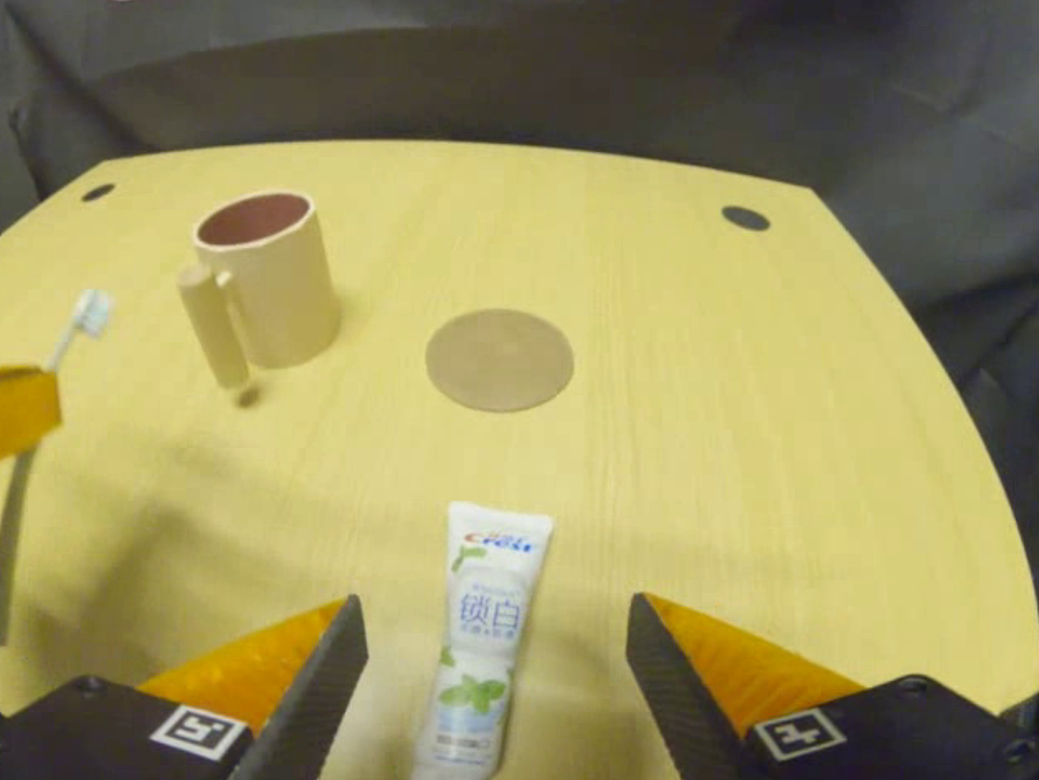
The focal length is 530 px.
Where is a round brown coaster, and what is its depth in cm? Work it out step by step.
Position in the image: (501, 361)
Edge pixels: (425, 361), (574, 361)
Apparent span = 574 - 425 = 149 px
Actual span ≈ 8.8 cm
Depth = focal length * actual span / apparent span = 530 * 8.8 / 149 = 31.3 cm
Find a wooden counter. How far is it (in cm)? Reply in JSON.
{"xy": [770, 455], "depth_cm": 26.9}
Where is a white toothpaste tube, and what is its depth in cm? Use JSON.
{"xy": [476, 653], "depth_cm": 16.9}
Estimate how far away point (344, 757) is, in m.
0.14
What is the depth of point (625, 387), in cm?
30.2
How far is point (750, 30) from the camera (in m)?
0.44
